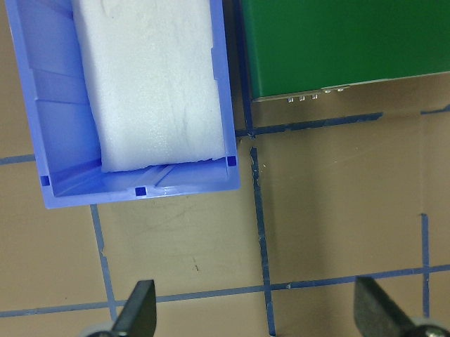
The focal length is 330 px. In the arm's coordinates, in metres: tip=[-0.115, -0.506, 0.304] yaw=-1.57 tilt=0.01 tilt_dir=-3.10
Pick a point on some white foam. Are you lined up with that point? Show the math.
White foam: at (152, 86)
Spot straight below the gripper: (237, 183)
Error right in the picture ≈ -0.103 m
Error up in the picture ≈ 0.133 m
Picture right, in the arm's axes = (cos(yaw), sin(yaw)) = (cos(-1.57), sin(-1.57)) = (0.001, -1.000)
Picture up, in the arm's axes = (-sin(yaw), cos(yaw)) = (1.000, 0.001)
Move = error right · picture right + error up · picture up = -0.103 · (0.001, -1.000) + 0.133 · (1.000, 0.001) = (0.133, 0.103) m
New position = tip + move = (-0.115, -0.506) + (0.133, 0.103) = (0.018, -0.403) m
Distance to move = √(0.133² + 0.103²) = 0.168 m
Lined up (within 0.02 m)? 0.168 ≥ 0.02, so no
